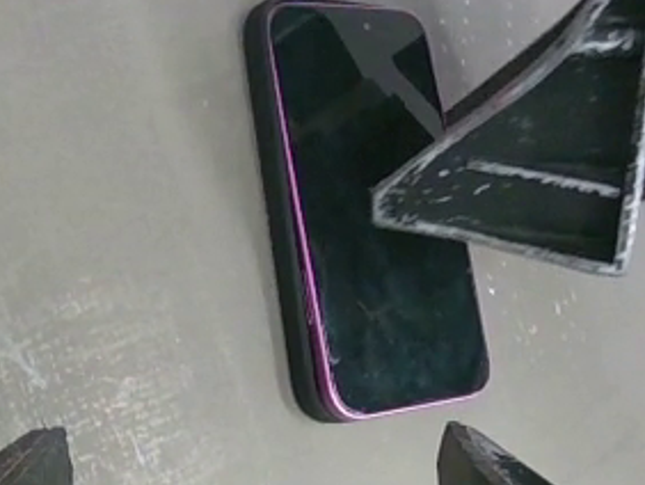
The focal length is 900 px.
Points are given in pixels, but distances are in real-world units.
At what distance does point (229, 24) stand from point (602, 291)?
0.215 meters

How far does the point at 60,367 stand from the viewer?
257 millimetres

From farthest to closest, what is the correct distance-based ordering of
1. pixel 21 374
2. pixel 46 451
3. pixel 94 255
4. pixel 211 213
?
pixel 211 213 > pixel 94 255 > pixel 21 374 > pixel 46 451

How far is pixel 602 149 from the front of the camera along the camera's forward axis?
26.1 cm

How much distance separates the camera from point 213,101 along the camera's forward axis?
0.310m

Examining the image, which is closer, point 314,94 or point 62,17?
point 62,17

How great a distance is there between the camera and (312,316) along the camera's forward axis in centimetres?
30.4

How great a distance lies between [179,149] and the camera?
0.298 metres

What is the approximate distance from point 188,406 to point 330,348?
2.11 inches

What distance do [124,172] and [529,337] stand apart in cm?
19.3

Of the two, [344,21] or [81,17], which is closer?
[81,17]

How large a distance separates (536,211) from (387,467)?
0.368 feet

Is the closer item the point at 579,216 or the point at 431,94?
the point at 579,216

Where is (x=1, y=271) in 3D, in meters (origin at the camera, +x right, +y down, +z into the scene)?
(-0.093, 0.008, 0.252)

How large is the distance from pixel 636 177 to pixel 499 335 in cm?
13.9

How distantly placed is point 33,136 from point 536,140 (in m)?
0.148

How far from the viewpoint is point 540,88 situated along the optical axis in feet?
0.844

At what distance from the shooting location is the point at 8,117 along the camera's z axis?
26.3cm

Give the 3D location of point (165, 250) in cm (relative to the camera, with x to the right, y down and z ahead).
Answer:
(-5.1, 0.3, 28.7)

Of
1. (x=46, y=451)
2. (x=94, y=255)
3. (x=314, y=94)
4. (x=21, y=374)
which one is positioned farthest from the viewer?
(x=314, y=94)

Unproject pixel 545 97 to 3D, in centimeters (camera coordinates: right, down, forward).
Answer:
(6.1, -4.0, 25.9)

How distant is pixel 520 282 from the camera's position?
0.389 m

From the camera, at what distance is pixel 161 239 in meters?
0.286
